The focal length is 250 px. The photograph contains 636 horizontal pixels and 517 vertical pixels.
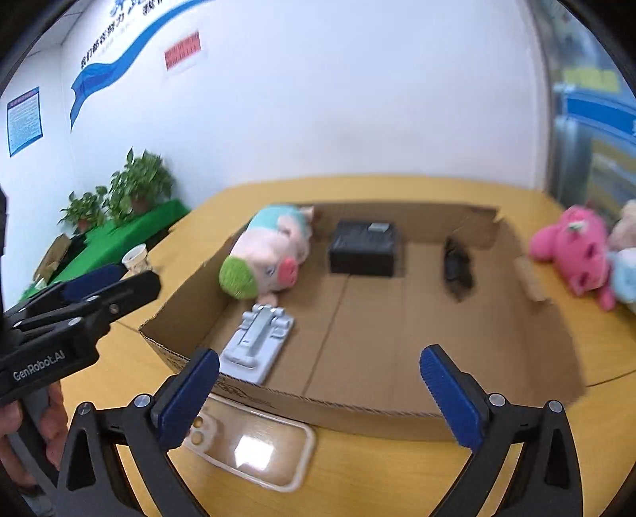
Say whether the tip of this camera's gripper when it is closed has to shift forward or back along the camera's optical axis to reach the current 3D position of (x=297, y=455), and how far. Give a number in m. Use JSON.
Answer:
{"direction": "forward", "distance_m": 0.057}

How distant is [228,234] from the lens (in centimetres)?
59.3

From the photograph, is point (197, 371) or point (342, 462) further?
point (342, 462)

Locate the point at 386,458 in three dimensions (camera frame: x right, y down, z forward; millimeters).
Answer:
(62, 167, 172)

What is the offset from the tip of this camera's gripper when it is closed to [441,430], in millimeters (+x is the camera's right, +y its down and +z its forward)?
(93, 83, 15)

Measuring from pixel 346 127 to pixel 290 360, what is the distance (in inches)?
31.70

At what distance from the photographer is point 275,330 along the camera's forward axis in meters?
0.293

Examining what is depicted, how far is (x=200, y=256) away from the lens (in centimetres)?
52.3

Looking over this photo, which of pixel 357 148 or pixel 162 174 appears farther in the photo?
pixel 162 174

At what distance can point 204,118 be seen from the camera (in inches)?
32.75

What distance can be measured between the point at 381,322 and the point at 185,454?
0.289 m

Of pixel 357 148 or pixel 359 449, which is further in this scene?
pixel 357 148

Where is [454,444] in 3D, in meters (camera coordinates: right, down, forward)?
(0.130, 0.161, 0.166)

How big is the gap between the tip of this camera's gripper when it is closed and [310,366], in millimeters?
149

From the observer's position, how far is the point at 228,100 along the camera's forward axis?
76.5 centimetres

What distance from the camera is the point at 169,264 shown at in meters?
0.524

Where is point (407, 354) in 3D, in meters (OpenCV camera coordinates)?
(0.101, 0.089, 0.254)

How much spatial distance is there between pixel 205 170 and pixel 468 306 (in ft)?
3.856

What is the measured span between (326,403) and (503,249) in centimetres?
37.5

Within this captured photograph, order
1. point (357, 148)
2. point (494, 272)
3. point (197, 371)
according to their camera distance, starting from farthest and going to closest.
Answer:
point (357, 148), point (494, 272), point (197, 371)

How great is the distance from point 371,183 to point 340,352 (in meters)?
0.632

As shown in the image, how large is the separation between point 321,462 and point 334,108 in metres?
0.940

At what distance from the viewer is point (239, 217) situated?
0.676 metres

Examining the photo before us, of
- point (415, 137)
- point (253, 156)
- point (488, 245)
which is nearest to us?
point (488, 245)

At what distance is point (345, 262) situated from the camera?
36.7 centimetres

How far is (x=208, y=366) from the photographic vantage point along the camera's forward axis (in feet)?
0.313

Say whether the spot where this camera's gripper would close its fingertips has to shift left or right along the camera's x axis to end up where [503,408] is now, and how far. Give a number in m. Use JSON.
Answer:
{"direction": "right", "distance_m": 0.061}
